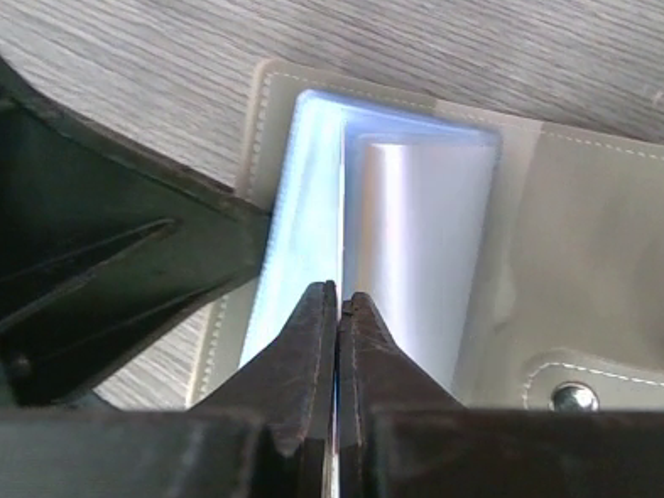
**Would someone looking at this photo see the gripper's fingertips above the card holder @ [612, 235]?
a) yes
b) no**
b)

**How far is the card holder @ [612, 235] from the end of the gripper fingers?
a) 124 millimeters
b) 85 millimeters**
b)

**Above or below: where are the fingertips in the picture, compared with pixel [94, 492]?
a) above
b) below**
a)

